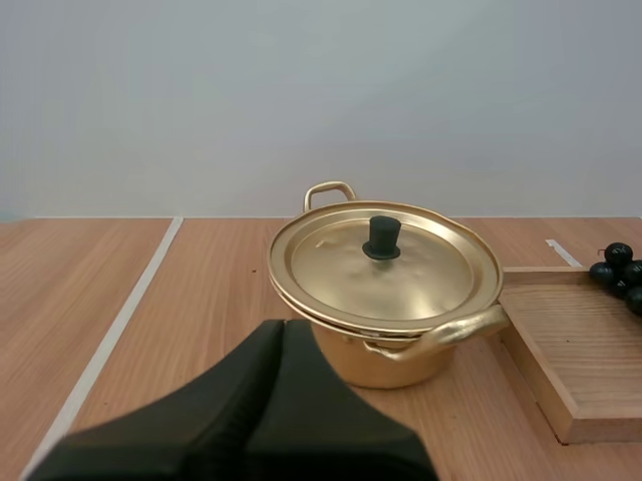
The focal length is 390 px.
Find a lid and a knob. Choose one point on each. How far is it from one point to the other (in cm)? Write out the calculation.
Lid: at (401, 276), depth ~ 26.6 cm
Knob: at (381, 236), depth ~ 27.3 cm
Gap across the image ~ 3.0 cm
Depth gap = 27.3 - 26.6 = 0.7 cm
Straight-line distance = sqrt(gap across the image**2 + depth gap**2) = sqrt(3.0**2 + 0.7**2) = 3.1 cm
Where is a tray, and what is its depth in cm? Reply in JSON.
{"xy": [562, 340], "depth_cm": 30.7}
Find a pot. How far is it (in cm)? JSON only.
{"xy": [386, 356], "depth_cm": 23.0}
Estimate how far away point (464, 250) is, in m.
0.306
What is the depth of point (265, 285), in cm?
37.4
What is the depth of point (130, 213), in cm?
48.3
